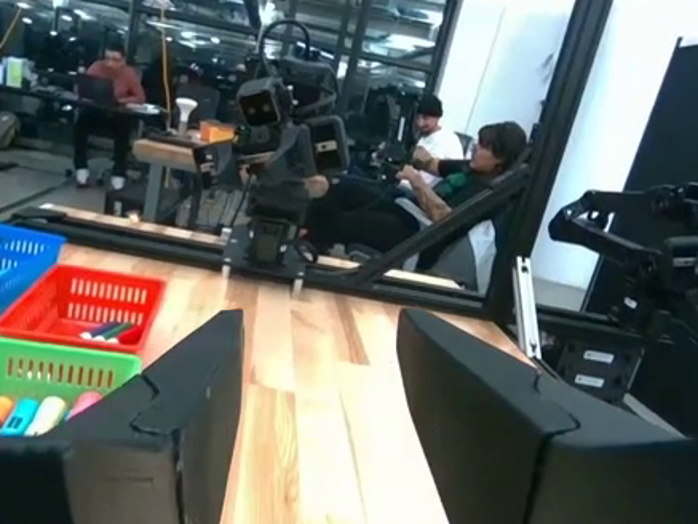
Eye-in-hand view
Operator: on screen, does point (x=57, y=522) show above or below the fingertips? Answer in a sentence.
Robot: In the image, point (x=57, y=522) is below the fingertips.
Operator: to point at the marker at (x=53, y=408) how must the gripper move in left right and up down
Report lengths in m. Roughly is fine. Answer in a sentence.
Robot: Aligning the claw with the marker at (x=53, y=408) in the tool frame takes 0.17 metres to the left and 0.17 metres down.
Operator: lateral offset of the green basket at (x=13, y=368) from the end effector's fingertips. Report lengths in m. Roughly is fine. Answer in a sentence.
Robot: Lining my fingers up with the green basket takes a sideways move of 0.20 metres to the left.
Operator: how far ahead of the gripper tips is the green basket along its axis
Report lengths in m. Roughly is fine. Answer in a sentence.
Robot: The fingertips would come level with the green basket after a forward move of 0.22 metres.
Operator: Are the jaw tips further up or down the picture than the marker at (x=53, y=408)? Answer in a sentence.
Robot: In the picture, the jaw tips appear further up.
